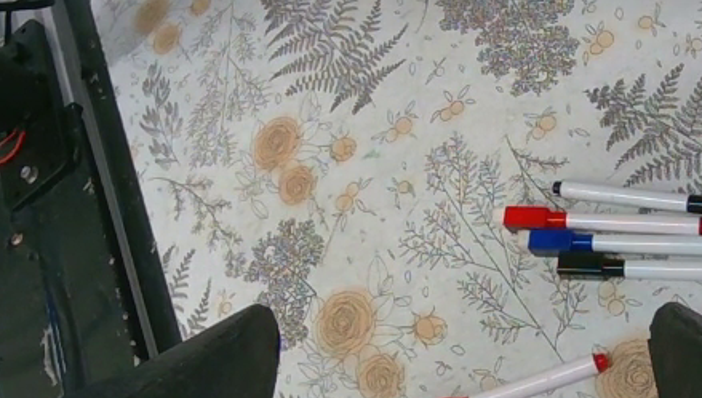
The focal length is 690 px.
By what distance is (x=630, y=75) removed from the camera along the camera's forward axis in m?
0.369

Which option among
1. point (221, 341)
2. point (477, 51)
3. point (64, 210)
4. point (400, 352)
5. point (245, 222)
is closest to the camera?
point (221, 341)

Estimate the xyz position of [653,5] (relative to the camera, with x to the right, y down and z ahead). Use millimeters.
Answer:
(173, -111, 378)

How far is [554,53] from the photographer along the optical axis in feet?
1.315

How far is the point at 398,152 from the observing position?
0.434 meters

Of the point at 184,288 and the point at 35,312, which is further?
the point at 35,312

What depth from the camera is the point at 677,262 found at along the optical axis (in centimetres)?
31.3

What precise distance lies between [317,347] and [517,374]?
4.92 inches

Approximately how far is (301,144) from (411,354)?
173 millimetres

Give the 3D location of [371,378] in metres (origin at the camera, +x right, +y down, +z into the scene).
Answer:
(0.012, 0.100, 0.384)

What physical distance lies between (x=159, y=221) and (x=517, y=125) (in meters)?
0.271

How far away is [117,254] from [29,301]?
8.2cm

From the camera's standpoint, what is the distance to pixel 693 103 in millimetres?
343

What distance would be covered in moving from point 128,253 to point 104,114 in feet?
0.485

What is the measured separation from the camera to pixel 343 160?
0.456 m

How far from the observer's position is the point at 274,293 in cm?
44.3

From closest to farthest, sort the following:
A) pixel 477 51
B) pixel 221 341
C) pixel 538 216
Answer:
pixel 221 341, pixel 538 216, pixel 477 51

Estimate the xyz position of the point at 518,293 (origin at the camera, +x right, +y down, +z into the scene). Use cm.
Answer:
(8.9, 5.0, 35.6)

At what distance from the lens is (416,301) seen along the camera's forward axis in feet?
1.270

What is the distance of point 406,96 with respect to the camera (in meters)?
0.447

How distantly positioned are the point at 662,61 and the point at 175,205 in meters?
0.344

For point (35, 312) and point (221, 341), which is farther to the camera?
point (35, 312)

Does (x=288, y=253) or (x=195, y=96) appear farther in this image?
(x=195, y=96)
